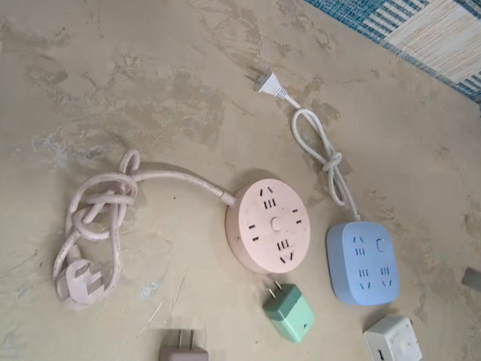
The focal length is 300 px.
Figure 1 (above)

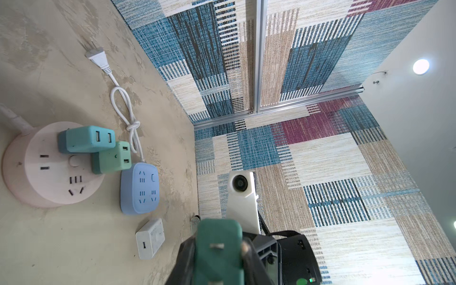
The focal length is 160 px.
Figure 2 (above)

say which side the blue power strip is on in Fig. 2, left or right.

Left.

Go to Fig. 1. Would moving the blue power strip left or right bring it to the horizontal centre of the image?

Left.

